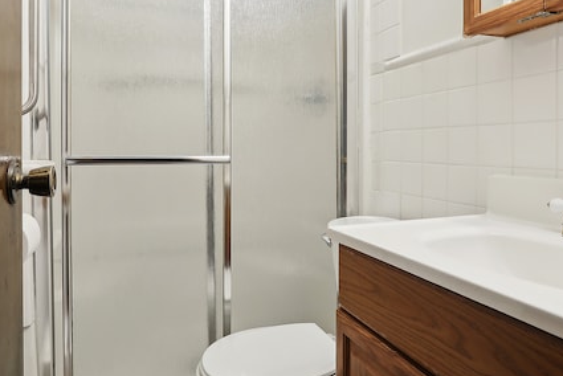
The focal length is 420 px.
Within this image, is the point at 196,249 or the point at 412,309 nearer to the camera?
the point at 412,309

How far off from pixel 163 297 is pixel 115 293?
172 mm

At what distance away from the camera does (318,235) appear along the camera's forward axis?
1.81m

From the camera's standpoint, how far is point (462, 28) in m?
1.15

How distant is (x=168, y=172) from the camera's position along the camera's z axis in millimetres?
1537

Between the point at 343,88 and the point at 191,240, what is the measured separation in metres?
0.91

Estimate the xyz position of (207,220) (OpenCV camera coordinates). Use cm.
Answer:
(-29, 12, 161)

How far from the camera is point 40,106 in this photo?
4.40ft

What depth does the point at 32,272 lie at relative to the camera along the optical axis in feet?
4.27

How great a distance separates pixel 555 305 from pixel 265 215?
1.27 meters

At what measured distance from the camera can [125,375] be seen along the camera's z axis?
1559 millimetres

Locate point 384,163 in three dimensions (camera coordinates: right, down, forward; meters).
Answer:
(0.40, -0.10, 1.64)

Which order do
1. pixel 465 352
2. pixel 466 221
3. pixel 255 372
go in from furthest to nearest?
1. pixel 255 372
2. pixel 466 221
3. pixel 465 352

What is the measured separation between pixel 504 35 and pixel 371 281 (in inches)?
28.7

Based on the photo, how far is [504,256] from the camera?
2.98 feet

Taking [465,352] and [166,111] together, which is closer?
[465,352]

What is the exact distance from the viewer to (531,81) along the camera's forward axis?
1.02 m

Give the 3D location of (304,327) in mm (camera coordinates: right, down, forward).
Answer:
(77, 495, 1545)

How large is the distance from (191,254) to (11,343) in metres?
1.04

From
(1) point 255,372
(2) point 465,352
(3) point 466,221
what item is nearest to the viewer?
(2) point 465,352

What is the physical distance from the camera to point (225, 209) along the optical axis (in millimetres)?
1623

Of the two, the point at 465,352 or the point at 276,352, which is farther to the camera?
the point at 276,352

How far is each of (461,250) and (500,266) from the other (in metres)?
0.08
